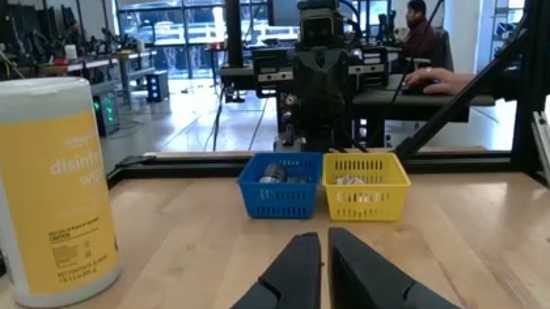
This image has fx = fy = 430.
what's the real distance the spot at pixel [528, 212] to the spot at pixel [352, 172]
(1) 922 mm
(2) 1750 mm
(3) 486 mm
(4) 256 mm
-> 4
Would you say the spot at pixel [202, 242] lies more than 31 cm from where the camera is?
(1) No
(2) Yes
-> 2
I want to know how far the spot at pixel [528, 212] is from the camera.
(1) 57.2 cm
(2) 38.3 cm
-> 1
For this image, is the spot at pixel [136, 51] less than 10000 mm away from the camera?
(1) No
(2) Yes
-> 2
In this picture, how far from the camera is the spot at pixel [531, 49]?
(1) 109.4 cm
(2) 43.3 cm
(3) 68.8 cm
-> 3
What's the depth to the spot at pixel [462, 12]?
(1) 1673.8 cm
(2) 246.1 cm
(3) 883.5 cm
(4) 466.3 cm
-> 4
